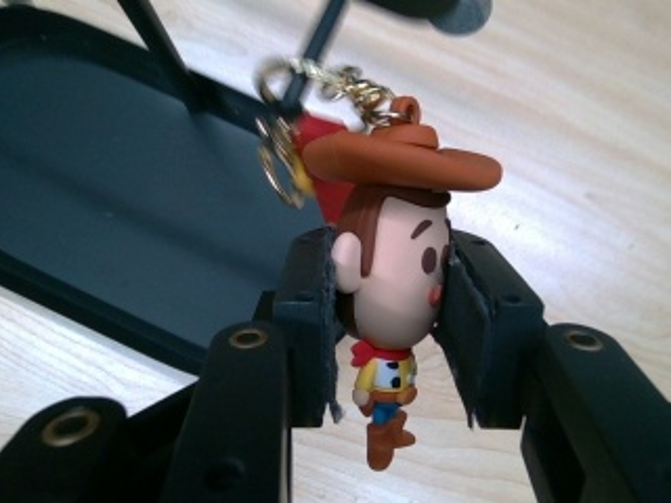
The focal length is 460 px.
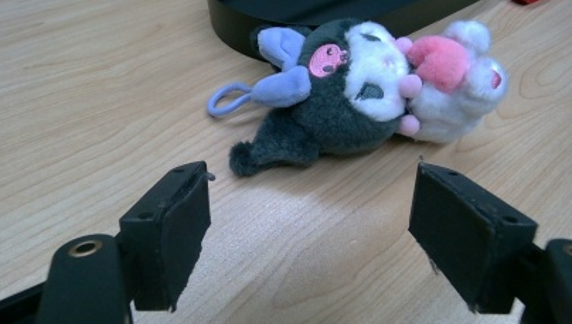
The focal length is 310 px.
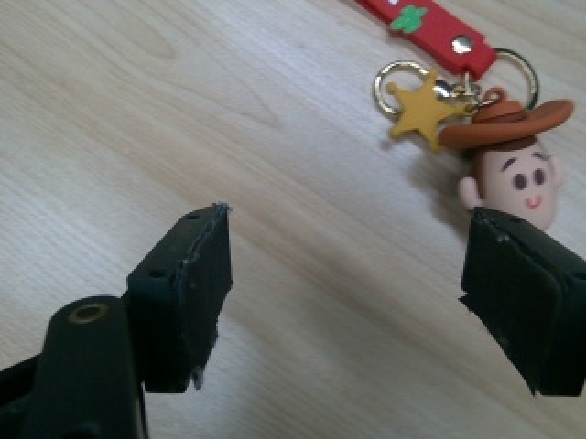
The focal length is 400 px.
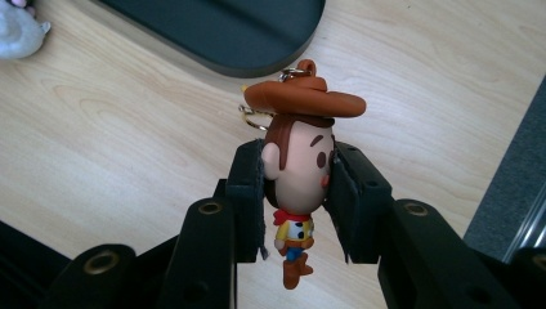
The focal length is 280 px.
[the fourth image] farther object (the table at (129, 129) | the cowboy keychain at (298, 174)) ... The table.
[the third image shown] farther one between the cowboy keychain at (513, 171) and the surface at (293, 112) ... The surface at (293, 112).
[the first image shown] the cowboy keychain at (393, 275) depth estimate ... 9.0 centimetres.
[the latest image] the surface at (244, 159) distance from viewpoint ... 9.1 centimetres.
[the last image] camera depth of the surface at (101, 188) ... 27.4 centimetres.
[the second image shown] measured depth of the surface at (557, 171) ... 16.3 centimetres.
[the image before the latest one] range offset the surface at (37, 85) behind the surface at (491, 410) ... 2.2 centimetres.
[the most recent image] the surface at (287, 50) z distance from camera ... 28.1 centimetres.
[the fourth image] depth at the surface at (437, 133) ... 28.1 centimetres.
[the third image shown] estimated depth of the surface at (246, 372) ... 13.6 centimetres.
